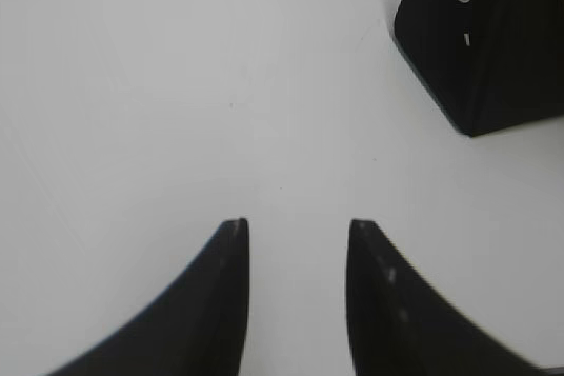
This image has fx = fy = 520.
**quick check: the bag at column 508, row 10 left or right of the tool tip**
right

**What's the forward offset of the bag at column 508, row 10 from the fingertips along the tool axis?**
273 mm

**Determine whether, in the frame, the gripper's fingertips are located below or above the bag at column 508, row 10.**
below

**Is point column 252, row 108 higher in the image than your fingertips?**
yes

